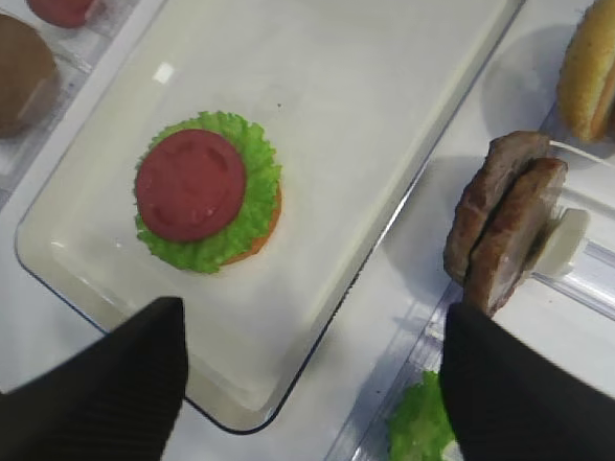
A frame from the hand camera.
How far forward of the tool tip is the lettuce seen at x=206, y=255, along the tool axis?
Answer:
Looks like 0.215 meters.
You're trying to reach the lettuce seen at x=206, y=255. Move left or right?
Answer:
Pretty sure it's left.
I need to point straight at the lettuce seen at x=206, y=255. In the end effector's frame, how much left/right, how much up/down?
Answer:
The gripper should go 0.078 meters to the left and 0.083 meters down.
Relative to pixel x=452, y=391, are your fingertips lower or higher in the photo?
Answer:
The fingertips are higher in the photo.
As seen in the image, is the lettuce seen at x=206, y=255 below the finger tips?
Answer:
No.
